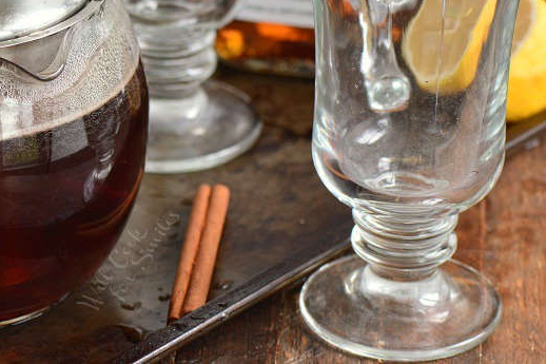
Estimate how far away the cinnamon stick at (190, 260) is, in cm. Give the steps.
Opposite edges: (206, 183), (172, 320)
Actual size: about 5.1 cm
Apparent size = sqrt((206 - 172)^2 + (320 - 183)^2) = 141 px
Focal length: about 2290 px
Distance from the camera = focal length * actual size / apparent size = 2290 * 5.1 / 141 = 82.8 cm
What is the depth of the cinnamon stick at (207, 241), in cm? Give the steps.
Opposite edges: (223, 185), (193, 311)
Actual size: about 4.7 cm
Apparent size = sqrt((223 - 193)^2 + (311 - 185)^2) = 130 px
Distance from the camera = focal length * actual size / apparent size = 2290 * 4.7 / 130 = 82.8 cm
